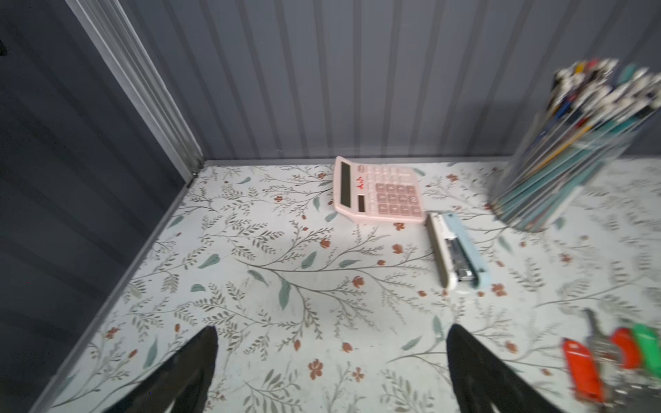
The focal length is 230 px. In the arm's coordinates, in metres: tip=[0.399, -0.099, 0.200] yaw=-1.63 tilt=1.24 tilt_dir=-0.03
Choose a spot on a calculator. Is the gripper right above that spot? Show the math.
Calculator: at (379, 193)
Spot straight below the gripper: (345, 403)
Offset right in the picture ≈ 0.070 m
Offset up in the picture ≈ 0.246 m
Picture right, in the arm's axes = (cos(yaw), sin(yaw)) = (cos(-1.63), sin(-1.63)) = (-0.059, -0.998)
Picture up, in the arm's axes = (-sin(yaw), cos(yaw)) = (0.998, -0.059)
Move = offset right × picture right + offset up × picture up = 0.070 × (-0.059, -0.998) + 0.246 × (0.998, -0.059) = (0.241, -0.084) m
Goal = tip + move = (0.399, -0.099) + (0.241, -0.084) = (0.640, -0.183) m
Length of the move = √(0.241² + (-0.084)²) = 0.255 m
Lined up (within 0.02 m)? 0.255 ≥ 0.02, so no
